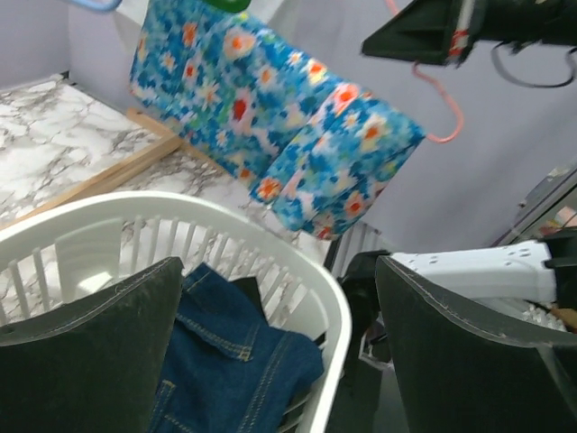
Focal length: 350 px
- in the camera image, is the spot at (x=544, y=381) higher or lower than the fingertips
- The spot at (x=544, y=381) is lower in the camera image.
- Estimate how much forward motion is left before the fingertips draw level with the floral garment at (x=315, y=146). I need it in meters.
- Roughly 0.216 metres ahead of the tips.
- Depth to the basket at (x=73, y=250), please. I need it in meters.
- Its depth is about 0.378 metres.
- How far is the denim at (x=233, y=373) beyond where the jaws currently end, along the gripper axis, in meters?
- Approx. 0.011 metres.
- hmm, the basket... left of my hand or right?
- Confirmed: left.
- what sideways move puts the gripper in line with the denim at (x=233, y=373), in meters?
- Roughly 0.043 metres left.
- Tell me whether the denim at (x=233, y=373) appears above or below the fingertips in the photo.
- The denim at (x=233, y=373) appears below the fingertips in the photo.
